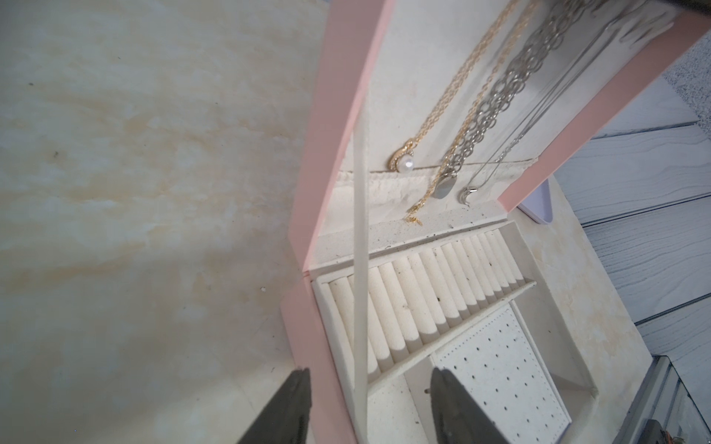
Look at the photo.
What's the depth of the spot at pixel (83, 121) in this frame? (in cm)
17.5
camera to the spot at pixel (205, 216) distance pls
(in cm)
19.2
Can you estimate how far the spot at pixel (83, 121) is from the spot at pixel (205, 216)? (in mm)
99
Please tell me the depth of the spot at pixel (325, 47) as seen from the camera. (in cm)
8.0
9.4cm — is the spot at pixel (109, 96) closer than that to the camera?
No
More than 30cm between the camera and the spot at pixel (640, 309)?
Yes
